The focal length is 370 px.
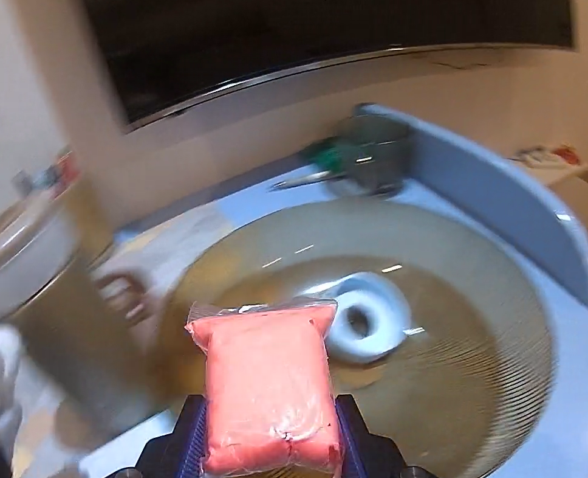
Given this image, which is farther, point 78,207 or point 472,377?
point 78,207

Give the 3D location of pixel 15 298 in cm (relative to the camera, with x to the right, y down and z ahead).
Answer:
(-12.8, 2.2, 13.7)

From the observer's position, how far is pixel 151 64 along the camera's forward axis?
0.38 metres

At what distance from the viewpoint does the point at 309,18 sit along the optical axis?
423 mm

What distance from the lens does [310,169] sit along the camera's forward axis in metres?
0.57

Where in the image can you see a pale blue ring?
(367, 326)

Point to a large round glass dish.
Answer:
[475,365]

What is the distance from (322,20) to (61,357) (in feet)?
1.53

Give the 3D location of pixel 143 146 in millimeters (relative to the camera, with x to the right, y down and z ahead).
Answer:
(-216, -144, 512)

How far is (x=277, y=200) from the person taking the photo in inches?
19.94

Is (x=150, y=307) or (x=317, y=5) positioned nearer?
(x=150, y=307)

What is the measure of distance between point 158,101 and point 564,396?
0.50 metres

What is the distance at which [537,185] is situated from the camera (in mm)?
326

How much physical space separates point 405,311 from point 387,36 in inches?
15.71

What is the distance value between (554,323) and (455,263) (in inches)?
4.56

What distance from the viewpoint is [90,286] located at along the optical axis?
0.582ft

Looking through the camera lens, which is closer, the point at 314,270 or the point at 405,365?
the point at 405,365

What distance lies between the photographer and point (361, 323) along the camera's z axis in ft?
0.98

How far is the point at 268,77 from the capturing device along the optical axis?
44.2cm
